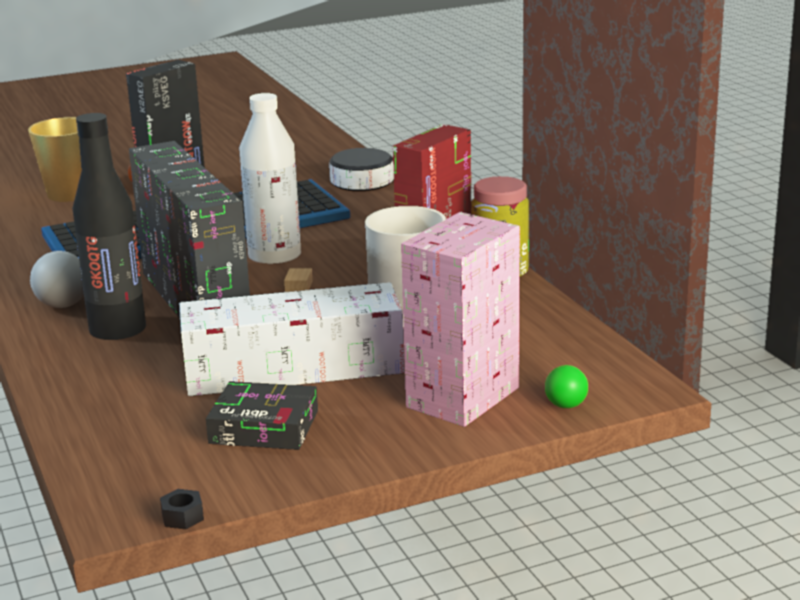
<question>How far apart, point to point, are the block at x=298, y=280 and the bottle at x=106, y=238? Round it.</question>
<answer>0.2 m</answer>
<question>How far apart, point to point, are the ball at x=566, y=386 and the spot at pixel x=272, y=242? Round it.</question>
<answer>0.5 m</answer>
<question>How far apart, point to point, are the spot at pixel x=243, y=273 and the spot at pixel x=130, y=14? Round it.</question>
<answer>4.4 m</answer>
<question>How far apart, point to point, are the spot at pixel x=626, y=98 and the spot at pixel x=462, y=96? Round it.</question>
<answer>2.2 m</answer>
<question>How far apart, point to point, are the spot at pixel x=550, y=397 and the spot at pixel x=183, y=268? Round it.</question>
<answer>0.4 m</answer>
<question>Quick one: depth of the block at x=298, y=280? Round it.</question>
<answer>1.5 m</answer>
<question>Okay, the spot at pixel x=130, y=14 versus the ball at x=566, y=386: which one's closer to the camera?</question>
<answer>The ball at x=566, y=386</answer>
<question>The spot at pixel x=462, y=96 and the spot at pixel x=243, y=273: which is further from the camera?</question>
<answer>The spot at pixel x=462, y=96</answer>
